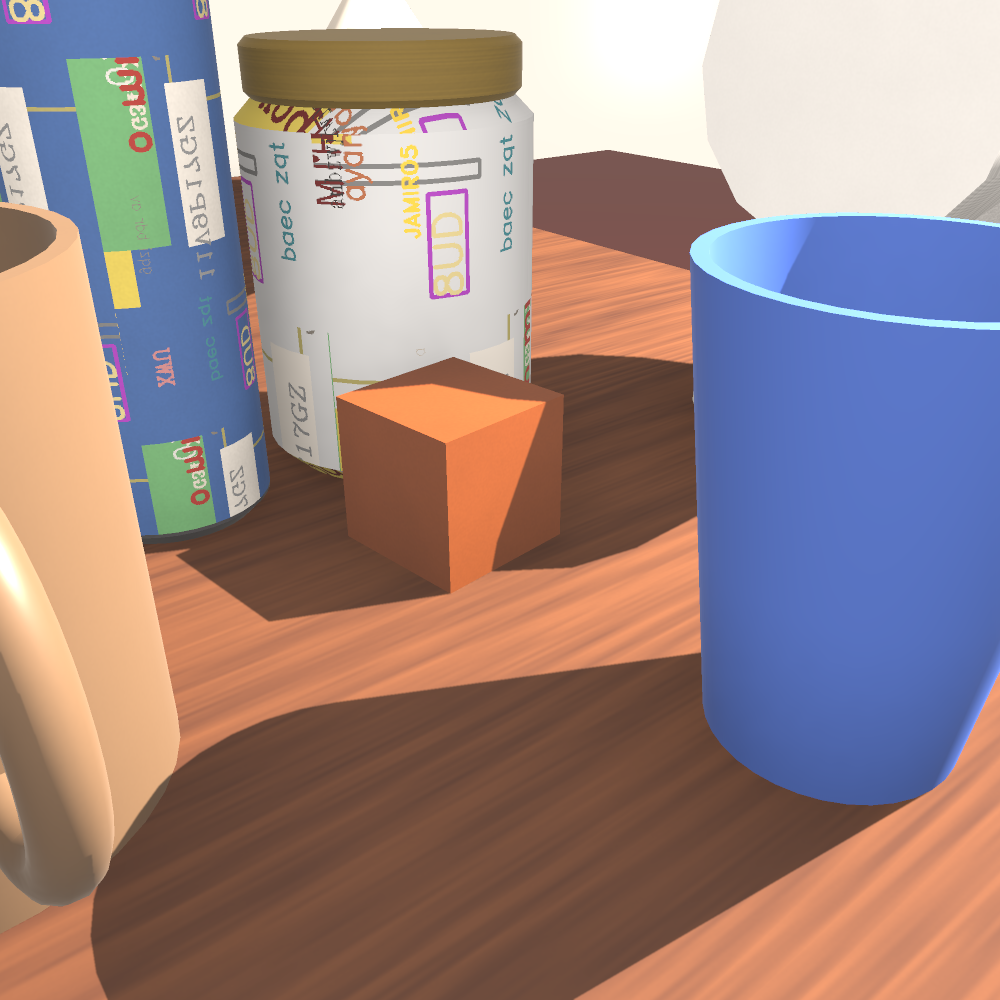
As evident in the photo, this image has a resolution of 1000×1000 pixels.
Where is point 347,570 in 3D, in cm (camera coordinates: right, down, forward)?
(-3.8, 1.8, 24.3)

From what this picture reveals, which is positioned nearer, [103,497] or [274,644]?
[103,497]

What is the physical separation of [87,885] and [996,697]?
0.172 meters

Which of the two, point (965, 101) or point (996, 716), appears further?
point (965, 101)

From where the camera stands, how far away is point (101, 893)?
0.157 m

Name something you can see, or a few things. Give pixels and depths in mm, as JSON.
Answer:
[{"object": "block", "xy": [451, 469], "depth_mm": 219}]

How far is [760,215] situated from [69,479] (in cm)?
20.8

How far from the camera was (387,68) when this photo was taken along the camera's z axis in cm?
23.0

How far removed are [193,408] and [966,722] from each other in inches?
7.14

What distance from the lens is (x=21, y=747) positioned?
0.103 m

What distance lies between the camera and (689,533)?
25.9 centimetres

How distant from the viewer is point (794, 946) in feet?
0.486

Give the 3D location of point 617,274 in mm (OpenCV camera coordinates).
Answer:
(59, -113, 487)

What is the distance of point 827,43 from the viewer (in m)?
0.247

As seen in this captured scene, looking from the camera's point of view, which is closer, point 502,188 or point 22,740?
point 22,740

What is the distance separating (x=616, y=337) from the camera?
0.401 metres

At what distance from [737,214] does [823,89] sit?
450.4 cm

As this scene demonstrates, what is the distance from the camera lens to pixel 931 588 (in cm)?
14.5
